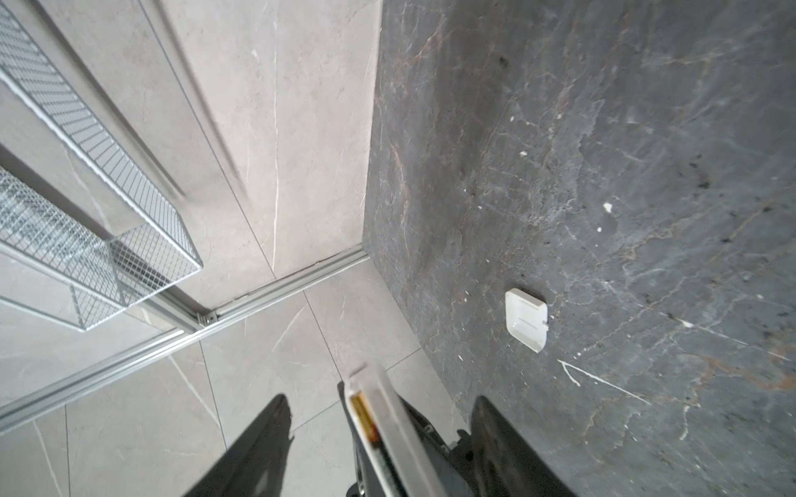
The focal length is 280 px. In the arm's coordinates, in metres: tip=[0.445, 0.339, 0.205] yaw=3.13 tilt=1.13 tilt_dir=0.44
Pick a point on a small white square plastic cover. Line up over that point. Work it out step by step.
Small white square plastic cover: at (526, 309)
Where the gripper would land: (683, 217)
Offset right in the picture ≈ -0.029 m
Offset up in the picture ≈ -0.134 m
Picture right, in the arm's axes = (cos(yaw), sin(yaw)) = (cos(3.13), sin(3.13)) = (-1.000, 0.012)
Picture up, in the arm's axes = (-sin(yaw), cos(yaw)) = (-0.012, -1.000)
Move = offset right × picture right + offset up × picture up = -0.029 × (-1.000, 0.012) + (-0.134) × (-0.012, -1.000) = (0.031, 0.134) m
Goal = tip + move = (0.445, 0.339) + (0.031, 0.134) = (0.476, 0.473) m
Length of the move = √(0.031² + 0.134²) = 0.138 m
Lined up already (within 0.02 m)? 0.138 ≥ 0.02, so no
